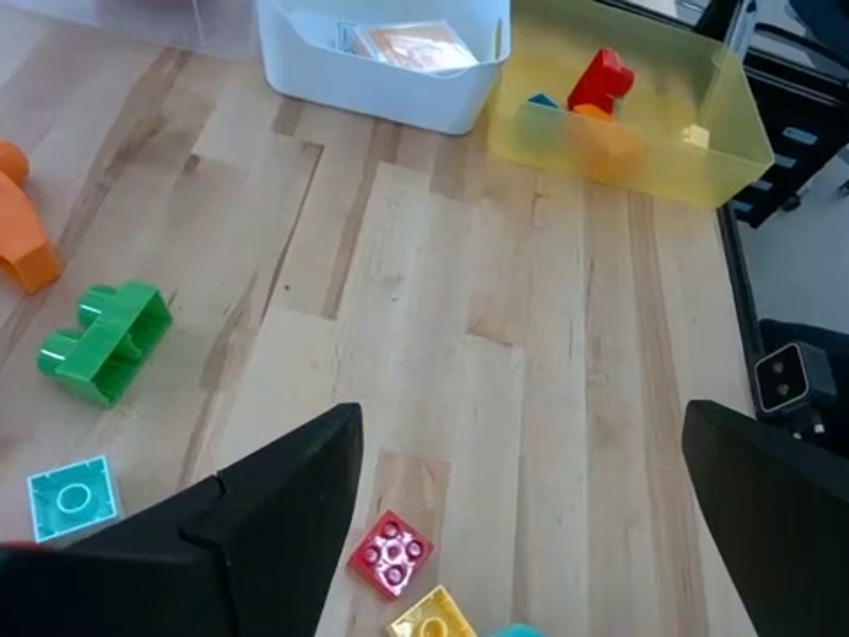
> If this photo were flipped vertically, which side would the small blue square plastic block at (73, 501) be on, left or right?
left
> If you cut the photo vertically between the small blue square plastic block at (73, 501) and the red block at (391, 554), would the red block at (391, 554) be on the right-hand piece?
yes
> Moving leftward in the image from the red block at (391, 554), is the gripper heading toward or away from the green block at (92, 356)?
toward
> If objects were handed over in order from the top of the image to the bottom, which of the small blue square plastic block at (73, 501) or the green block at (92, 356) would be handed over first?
the green block
